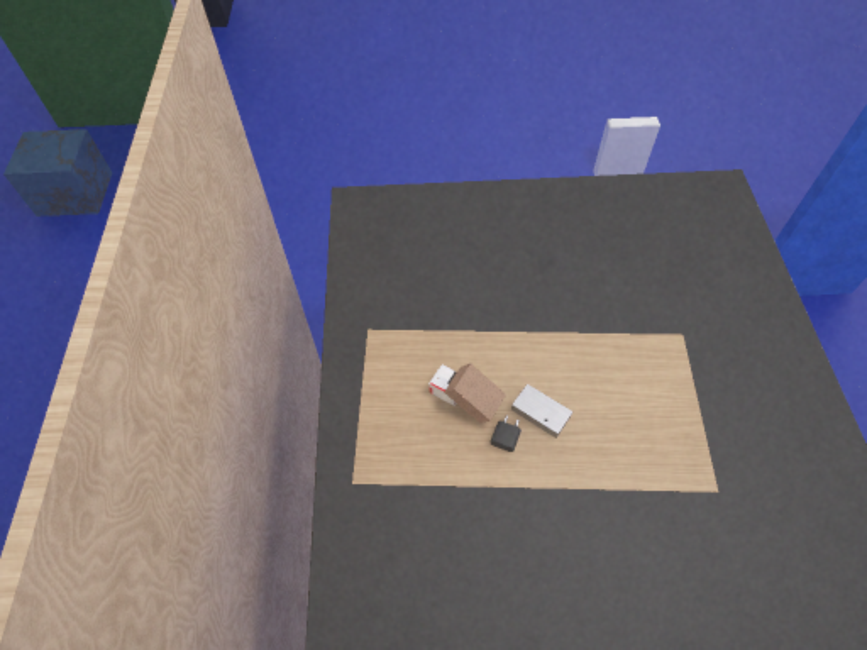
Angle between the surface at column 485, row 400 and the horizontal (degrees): 32 degrees
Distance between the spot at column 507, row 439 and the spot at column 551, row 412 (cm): 8.7 centimetres
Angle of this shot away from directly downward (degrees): 33 degrees
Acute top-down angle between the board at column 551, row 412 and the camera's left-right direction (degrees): 36 degrees
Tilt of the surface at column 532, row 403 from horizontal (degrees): 1 degree
